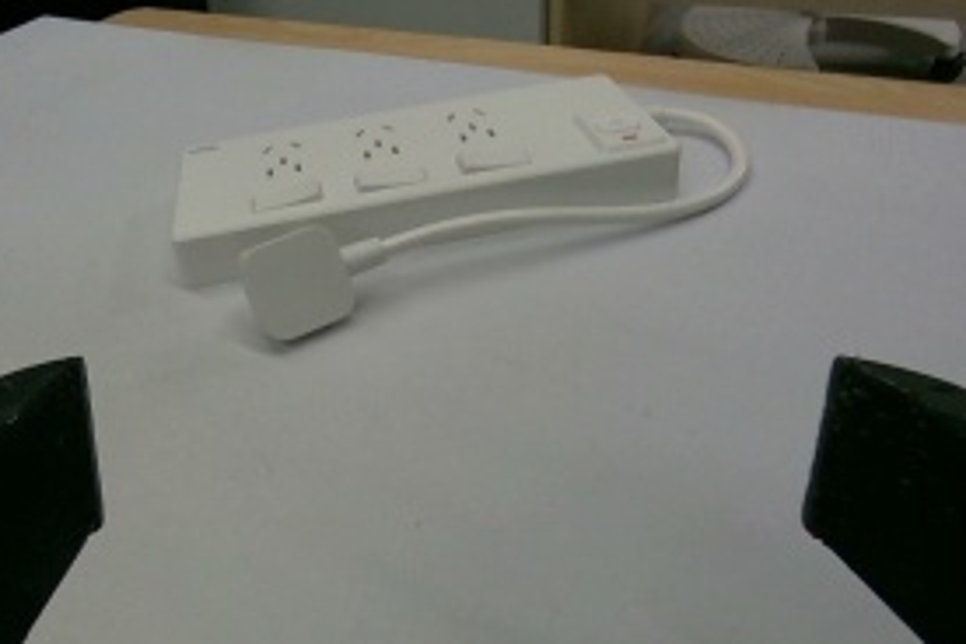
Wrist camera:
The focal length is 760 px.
[request] In the wrist camera image, does the plug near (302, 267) need to be moved right or left to be at the power strip?
(1) right
(2) left
[reply] 1
[request] From this view, does the plug appear narrower than 20 mm?
(1) Yes
(2) No
[reply] 2
[request] quick one: in the image, would the power strip go down or up to get to the plug?
(1) up
(2) down
[reply] 2
